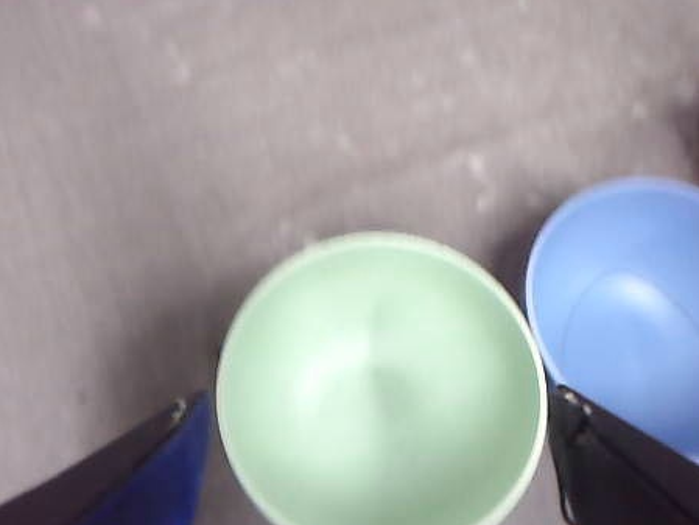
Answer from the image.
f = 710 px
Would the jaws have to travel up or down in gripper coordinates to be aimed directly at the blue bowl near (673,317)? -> Down
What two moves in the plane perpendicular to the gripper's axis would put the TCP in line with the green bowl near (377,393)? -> 0.3 cm to the left, 13.2 cm down
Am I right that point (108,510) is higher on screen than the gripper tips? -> No
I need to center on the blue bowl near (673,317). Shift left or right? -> Right
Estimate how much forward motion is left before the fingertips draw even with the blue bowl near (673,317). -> ~27.5 cm
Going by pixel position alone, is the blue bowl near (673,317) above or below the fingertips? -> Above
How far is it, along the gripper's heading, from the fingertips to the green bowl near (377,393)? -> ~23.9 cm
